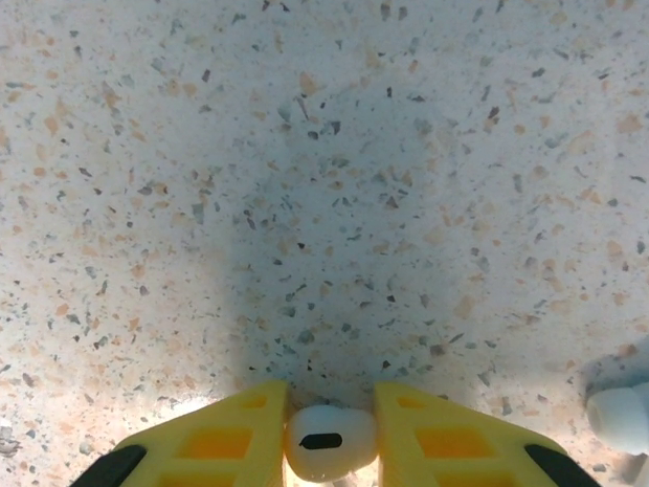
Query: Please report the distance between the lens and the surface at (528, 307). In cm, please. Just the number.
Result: 8.7
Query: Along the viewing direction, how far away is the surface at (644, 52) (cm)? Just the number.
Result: 7.5
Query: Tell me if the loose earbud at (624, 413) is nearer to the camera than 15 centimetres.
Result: yes
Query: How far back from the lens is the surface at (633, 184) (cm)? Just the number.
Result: 8.0
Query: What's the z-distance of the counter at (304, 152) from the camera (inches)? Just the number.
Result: 3.3
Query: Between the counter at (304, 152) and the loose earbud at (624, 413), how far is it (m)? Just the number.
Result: 0.084
